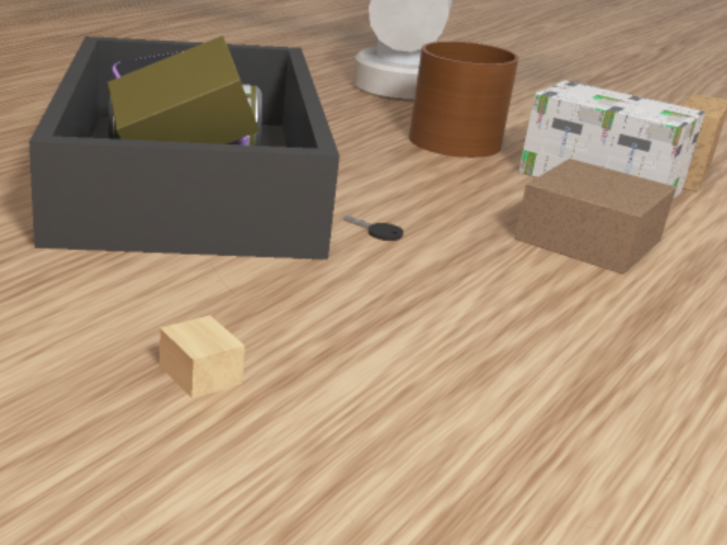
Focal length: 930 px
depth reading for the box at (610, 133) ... 31.4 in
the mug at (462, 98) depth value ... 33.5 in
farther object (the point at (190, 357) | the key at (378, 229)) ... the key at (378, 229)
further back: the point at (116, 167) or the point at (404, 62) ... the point at (404, 62)
